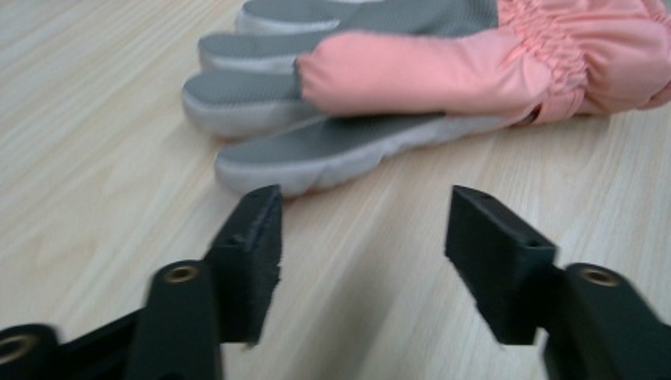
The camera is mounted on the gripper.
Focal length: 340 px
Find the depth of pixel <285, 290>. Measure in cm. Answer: 13.7 cm.
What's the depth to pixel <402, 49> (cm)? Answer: 12.8 cm.
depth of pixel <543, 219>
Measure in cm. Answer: 15.4 cm.
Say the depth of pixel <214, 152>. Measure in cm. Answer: 16.5 cm.
